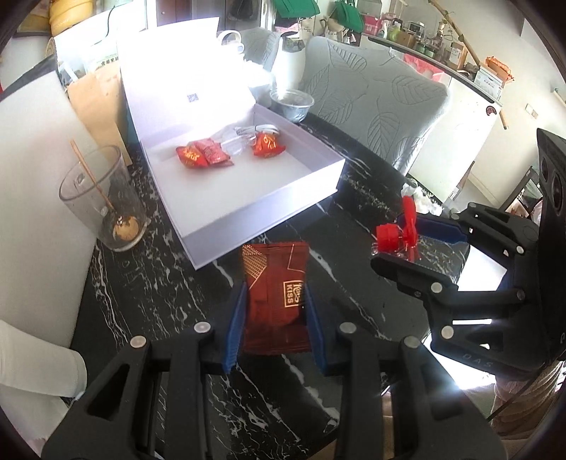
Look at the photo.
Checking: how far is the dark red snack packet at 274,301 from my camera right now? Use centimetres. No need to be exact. about 11 cm
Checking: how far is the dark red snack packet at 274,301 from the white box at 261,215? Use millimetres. about 133 mm
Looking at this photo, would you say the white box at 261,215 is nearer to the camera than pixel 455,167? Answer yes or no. yes
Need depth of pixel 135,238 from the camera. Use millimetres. about 228 mm
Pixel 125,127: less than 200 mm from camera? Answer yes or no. no
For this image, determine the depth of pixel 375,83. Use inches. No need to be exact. about 17 in
